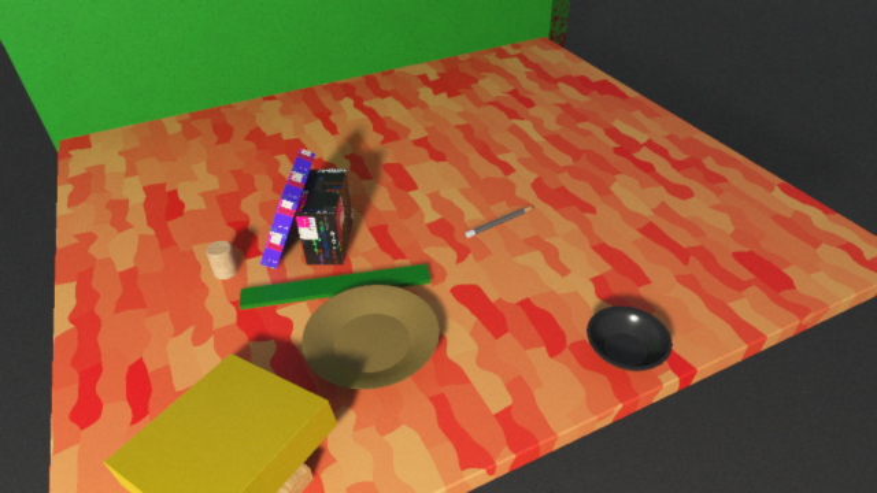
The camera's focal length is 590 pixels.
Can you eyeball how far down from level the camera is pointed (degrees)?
41
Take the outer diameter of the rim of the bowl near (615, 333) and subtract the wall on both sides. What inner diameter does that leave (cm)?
9
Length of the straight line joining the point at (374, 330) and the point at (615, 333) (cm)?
30
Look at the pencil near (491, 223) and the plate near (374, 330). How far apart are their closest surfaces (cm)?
16
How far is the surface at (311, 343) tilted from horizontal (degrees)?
27
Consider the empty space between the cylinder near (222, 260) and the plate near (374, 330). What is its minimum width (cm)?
16
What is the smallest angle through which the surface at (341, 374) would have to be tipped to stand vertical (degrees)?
63
